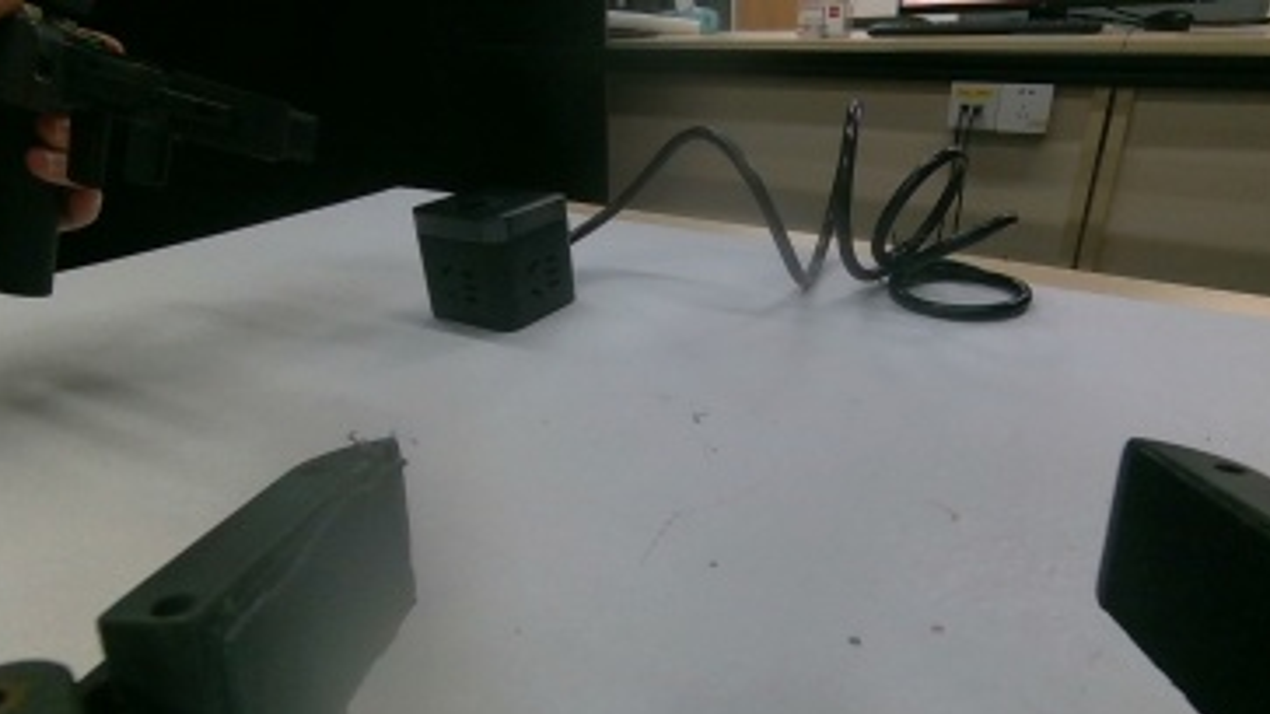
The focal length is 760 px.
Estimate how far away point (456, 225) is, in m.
0.36
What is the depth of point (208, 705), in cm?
5.7
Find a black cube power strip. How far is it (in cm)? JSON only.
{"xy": [491, 236], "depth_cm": 35.3}
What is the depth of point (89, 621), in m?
0.20
